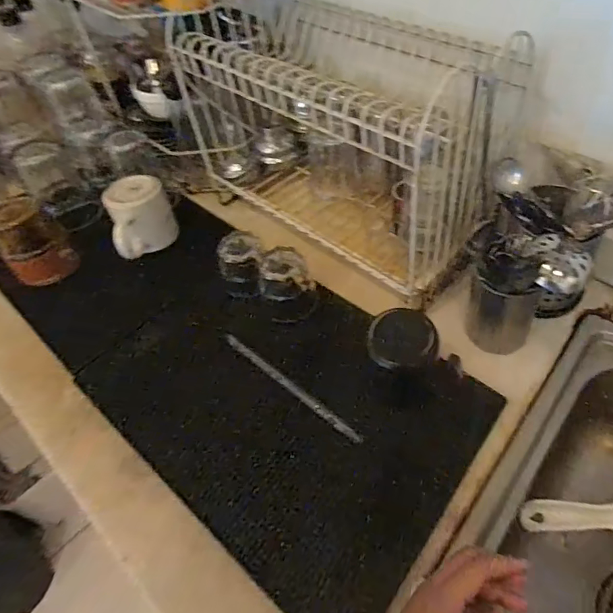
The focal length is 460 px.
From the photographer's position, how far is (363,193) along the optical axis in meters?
0.713

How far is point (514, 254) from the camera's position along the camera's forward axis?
18.72 inches

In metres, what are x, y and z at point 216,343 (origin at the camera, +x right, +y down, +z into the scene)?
(-0.104, 0.039, 0.618)

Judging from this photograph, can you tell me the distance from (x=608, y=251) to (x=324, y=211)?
1.369 feet

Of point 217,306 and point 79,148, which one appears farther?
point 79,148

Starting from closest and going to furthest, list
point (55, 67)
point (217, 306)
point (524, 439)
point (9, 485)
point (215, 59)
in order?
point (524, 439) → point (215, 59) → point (217, 306) → point (55, 67) → point (9, 485)

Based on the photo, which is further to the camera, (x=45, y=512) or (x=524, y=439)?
(x=45, y=512)

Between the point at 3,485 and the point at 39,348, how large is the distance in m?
0.843

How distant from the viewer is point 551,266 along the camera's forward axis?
43.5cm

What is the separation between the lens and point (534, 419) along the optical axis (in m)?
0.512

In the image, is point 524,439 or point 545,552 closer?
point 524,439

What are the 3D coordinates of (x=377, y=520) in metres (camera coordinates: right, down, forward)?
(0.076, 0.207, 0.493)

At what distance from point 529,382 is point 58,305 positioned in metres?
0.680

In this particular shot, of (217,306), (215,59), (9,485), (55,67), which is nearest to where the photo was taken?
(215,59)

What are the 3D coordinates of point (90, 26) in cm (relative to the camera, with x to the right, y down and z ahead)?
(-34.8, -46.1, 76.4)

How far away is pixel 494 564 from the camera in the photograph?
1.168ft

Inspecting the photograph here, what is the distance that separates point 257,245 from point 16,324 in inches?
13.00

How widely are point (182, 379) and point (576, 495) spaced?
511mm

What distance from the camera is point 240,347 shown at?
24.06 inches

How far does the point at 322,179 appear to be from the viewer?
2.206 feet

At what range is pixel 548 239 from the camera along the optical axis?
0.444 m

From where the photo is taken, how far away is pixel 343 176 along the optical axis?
664 mm

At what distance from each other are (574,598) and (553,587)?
25 mm
